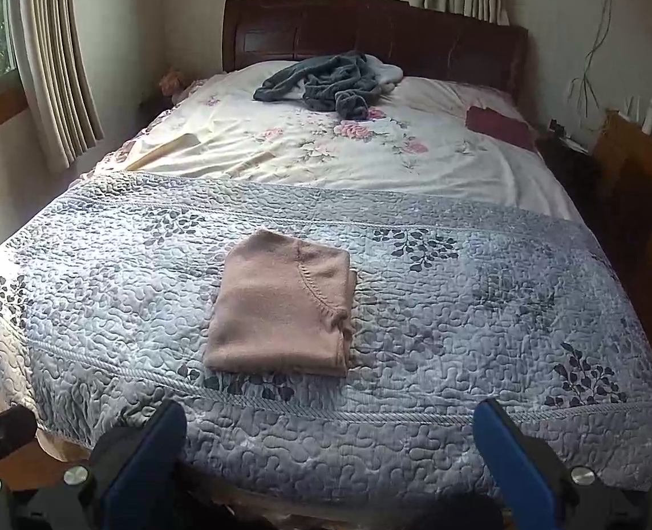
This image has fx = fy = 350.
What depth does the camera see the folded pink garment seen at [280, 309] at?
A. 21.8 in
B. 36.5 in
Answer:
A
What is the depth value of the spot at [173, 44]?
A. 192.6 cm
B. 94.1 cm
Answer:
A
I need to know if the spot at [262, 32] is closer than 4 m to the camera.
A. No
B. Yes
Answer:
B
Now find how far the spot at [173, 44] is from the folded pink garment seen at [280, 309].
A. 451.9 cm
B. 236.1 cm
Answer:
B
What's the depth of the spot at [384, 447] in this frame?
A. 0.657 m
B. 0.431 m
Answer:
B
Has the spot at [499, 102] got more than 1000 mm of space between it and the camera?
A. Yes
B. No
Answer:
A
